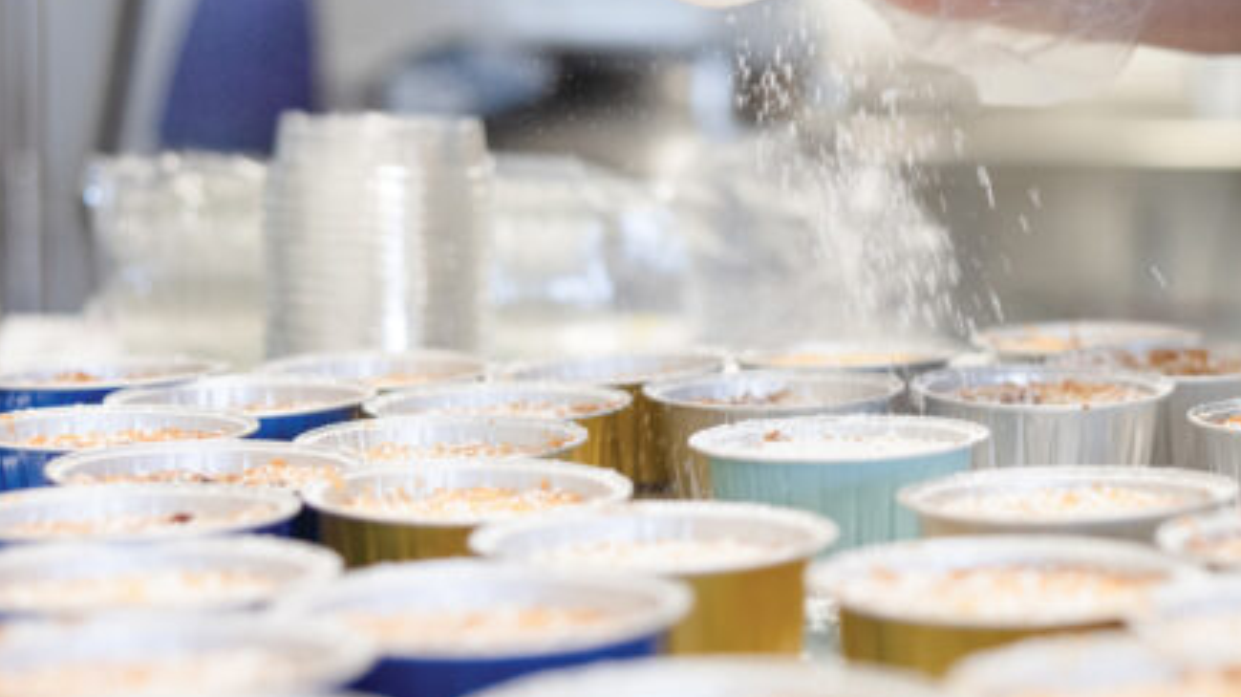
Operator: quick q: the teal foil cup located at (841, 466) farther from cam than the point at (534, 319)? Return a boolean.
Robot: False
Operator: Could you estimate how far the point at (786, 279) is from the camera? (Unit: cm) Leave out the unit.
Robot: 120.2
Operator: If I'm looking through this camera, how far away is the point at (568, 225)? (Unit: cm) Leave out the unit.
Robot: 118.6
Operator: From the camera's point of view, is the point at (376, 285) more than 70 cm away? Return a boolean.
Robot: True
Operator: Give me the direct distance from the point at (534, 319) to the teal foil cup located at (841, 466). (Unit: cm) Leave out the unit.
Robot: 38.3
